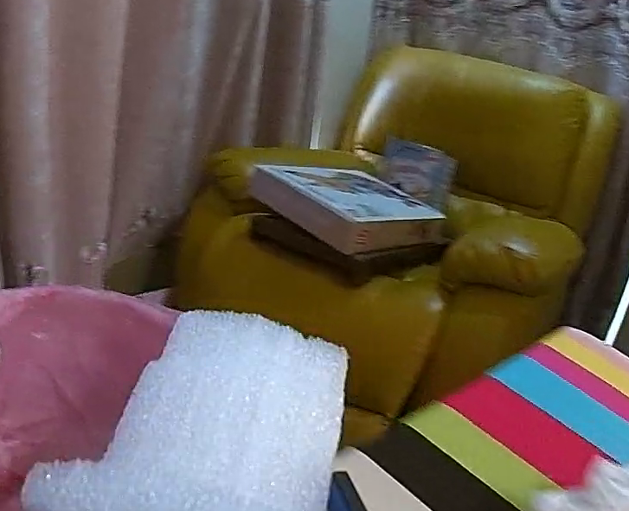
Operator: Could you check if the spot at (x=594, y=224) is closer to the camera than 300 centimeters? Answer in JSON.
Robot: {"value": true}
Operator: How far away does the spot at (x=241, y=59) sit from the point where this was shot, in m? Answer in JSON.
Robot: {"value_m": 1.444}
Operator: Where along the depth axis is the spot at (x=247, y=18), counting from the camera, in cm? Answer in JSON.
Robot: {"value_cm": 138.7}
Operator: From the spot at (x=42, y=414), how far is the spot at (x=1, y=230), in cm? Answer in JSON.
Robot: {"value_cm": 74.3}
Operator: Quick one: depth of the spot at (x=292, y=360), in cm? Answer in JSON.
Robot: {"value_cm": 13.5}
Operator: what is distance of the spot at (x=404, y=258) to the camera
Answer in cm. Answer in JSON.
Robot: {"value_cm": 118.6}
